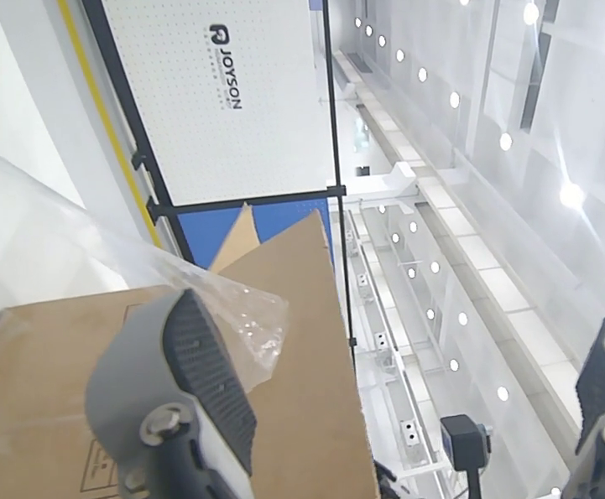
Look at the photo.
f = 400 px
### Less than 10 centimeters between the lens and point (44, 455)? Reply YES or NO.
NO

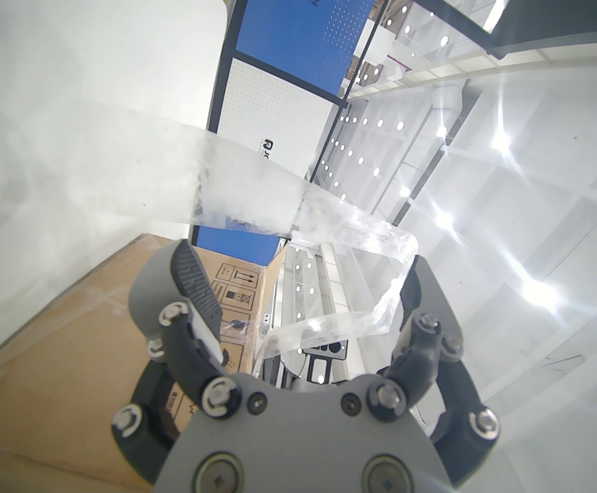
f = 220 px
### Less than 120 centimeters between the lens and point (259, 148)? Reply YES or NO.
NO

